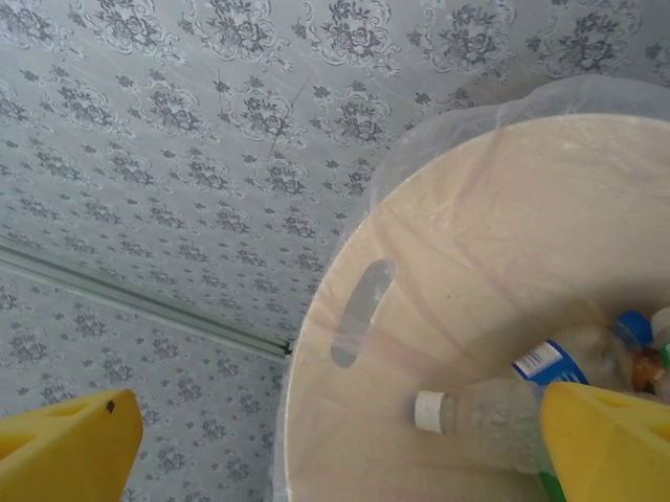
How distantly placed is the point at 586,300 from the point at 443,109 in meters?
0.211

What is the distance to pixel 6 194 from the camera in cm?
51.5

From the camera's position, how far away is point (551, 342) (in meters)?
0.345

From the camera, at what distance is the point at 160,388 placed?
2.331 feet

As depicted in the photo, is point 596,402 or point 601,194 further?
point 601,194

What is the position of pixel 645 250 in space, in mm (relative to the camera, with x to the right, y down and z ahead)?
(202, -1, 265)

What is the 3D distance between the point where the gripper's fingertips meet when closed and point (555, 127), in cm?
18.4

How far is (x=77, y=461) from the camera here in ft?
0.240

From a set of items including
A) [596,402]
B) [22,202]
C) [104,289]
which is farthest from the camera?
[104,289]

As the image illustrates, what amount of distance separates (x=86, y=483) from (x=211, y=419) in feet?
2.456

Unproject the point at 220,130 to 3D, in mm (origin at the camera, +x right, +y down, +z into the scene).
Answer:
(-113, -118, 396)

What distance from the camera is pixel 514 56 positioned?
1.012 feet

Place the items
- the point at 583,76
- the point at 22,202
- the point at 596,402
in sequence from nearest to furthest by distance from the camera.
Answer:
the point at 596,402
the point at 583,76
the point at 22,202

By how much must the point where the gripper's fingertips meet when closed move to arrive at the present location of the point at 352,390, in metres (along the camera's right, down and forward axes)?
(0.011, 0.068, 0.210)

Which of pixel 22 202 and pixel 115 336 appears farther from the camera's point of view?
pixel 115 336

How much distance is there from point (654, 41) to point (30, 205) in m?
0.680

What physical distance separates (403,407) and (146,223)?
1.349 feet

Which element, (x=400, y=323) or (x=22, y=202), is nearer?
(x=400, y=323)

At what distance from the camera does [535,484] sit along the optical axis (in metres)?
0.373

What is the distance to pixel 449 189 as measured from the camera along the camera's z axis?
274 mm

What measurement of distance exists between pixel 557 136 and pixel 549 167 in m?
0.029

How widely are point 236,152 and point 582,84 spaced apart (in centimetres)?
31.6

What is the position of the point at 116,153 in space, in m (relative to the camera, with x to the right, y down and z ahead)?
(-0.236, -0.106, 0.436)

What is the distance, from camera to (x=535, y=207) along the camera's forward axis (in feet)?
0.893

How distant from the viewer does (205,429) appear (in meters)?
0.737

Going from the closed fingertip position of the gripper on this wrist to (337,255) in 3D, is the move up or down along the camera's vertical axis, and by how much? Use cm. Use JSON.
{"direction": "up", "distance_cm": 3.2}

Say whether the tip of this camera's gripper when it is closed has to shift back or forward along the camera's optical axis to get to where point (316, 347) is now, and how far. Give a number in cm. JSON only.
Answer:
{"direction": "forward", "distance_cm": 19.8}
